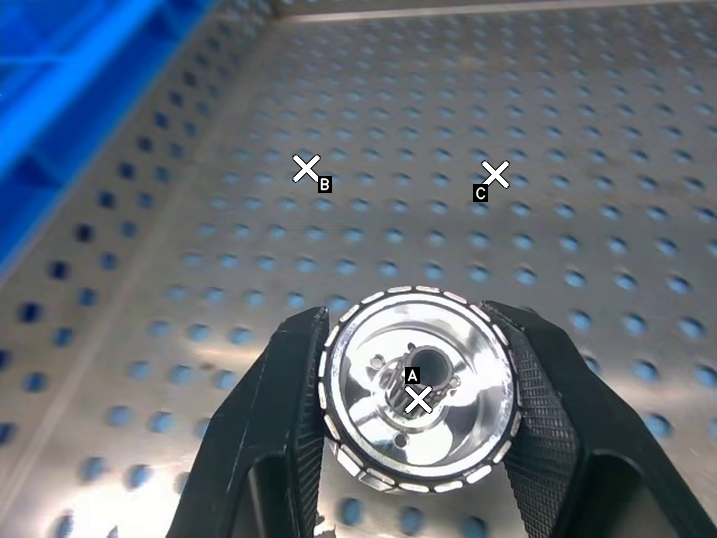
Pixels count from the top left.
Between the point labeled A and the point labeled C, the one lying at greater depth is the point labeled C.
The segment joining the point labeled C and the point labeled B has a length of 8.8 cm.
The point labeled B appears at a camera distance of 21.4 cm.
